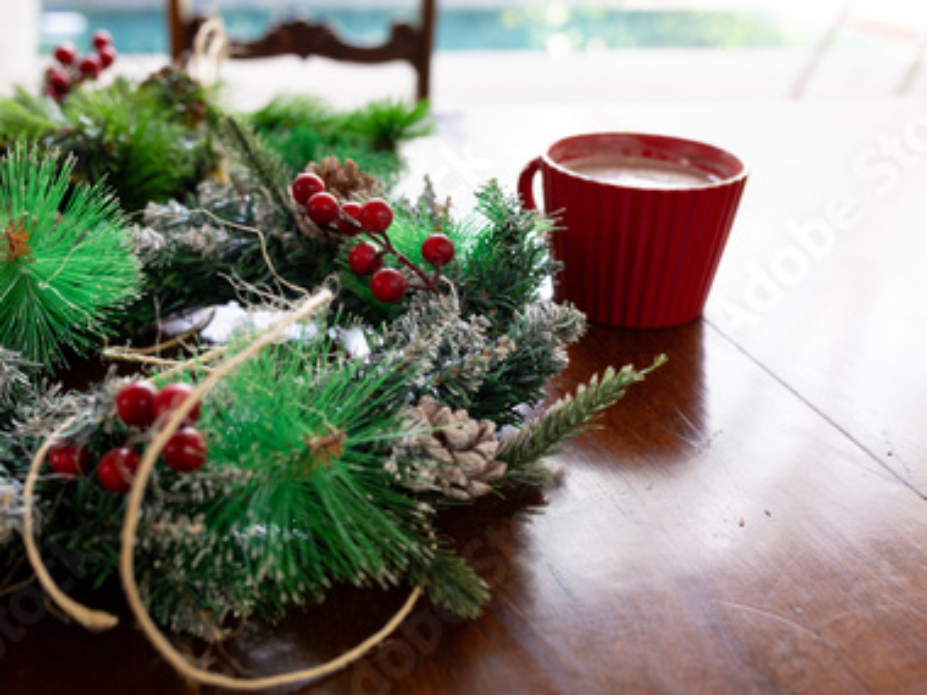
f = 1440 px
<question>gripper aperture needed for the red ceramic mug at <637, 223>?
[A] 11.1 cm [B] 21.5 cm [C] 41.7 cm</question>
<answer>A</answer>
